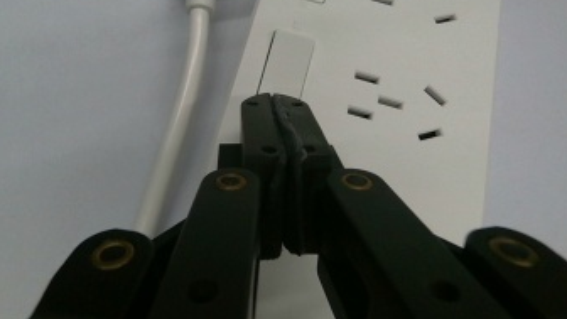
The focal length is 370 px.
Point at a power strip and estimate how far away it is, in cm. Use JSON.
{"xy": [372, 43], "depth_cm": 12.5}
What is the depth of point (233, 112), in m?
0.11
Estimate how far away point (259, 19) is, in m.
0.12
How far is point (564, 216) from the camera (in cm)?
13.6
